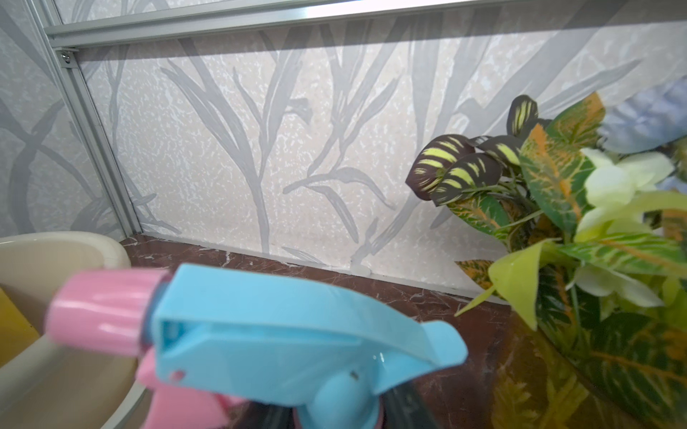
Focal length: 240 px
Input: the camera and the spot at pixel (559,408) less than 40 cm apart? Reply YES or NO.
Output: YES
Input: the camera and the spot at pixel (369,93) less than 16 cm apart? Reply YES or NO.
Output: NO
Input: the camera and the spot at pixel (62,112) less than 20 cm apart? Reply YES or NO.
Output: NO
